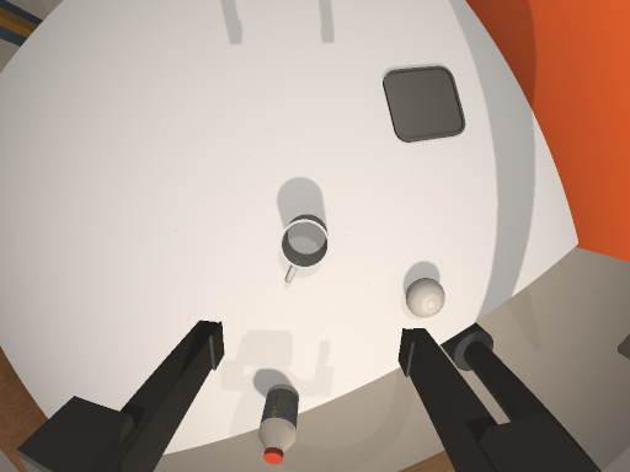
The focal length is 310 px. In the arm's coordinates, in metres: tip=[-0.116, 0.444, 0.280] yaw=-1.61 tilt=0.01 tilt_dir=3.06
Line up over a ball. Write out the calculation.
Ball: at (425, 298)
Going straight down, the gripper lands at: (315, 234)
Offset right in the picture ≈ 0.173 m
Offset up in the picture ≈ -0.085 m
Picture right, in the arm's axes = (cos(yaw), sin(yaw)) = (cos(-1.61), sin(-1.61)) = (-0.039, -0.999)
Picture up, in the arm's axes = (-sin(yaw), cos(yaw)) = (0.999, -0.039)
Move = offset right × picture right + offset up × picture up = 0.173 × (-0.039, -0.999) + (-0.085) × (0.999, -0.039) = (-0.092, -0.170) m
New position = tip + move = (-0.116, 0.444) + (-0.092, -0.170) = (-0.208, 0.274) m
Distance to move = √((-0.092)² + (-0.170)²) = 0.193 m
Lined up already (within 0.02 m)? 0.193 ≥ 0.02, so no
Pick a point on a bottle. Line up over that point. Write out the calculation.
Bottle: at (278, 422)
Going straight down, the gripper lands at: (315, 234)
Offset right in the picture ≈ -0.049 m
Offset up in the picture ≈ -0.294 m
Picture right, in the arm's axes = (cos(yaw), sin(yaw)) = (cos(-1.61), sin(-1.61)) = (-0.039, -0.999)
Picture up, in the arm's axes = (-sin(yaw), cos(yaw)) = (0.999, -0.039)
Move = offset right × picture right + offset up × picture up = -0.049 × (-0.039, -0.999) + (-0.294) × (0.999, -0.039) = (-0.292, 0.060) m
New position = tip + move = (-0.116, 0.444) + (-0.292, 0.060) = (-0.408, 0.504) m
Distance to move = √((-0.292)² + 0.060²) = 0.298 m
Lined up already (within 0.02 m)? 0.298 ≥ 0.02, so no
